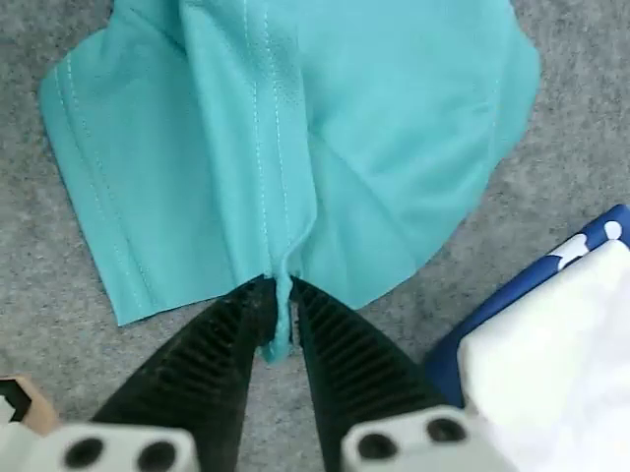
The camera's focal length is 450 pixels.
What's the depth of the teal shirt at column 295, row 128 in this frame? About 16.2 cm.
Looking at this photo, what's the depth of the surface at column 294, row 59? About 15.8 cm.
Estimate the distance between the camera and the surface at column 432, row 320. About 24.8 cm.
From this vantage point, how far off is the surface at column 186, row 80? About 18.4 cm.
